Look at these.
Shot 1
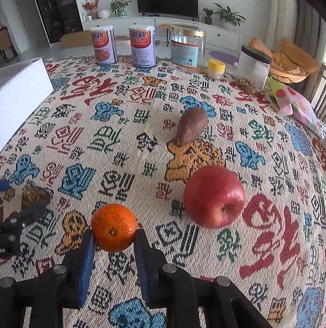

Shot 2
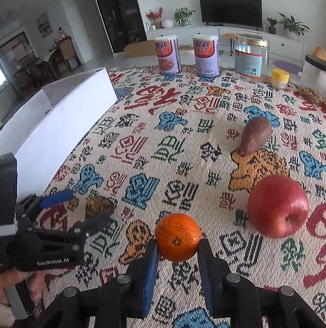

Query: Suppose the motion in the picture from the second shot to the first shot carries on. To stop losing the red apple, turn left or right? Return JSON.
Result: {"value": "left"}
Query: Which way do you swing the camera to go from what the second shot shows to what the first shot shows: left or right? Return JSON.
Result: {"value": "right"}
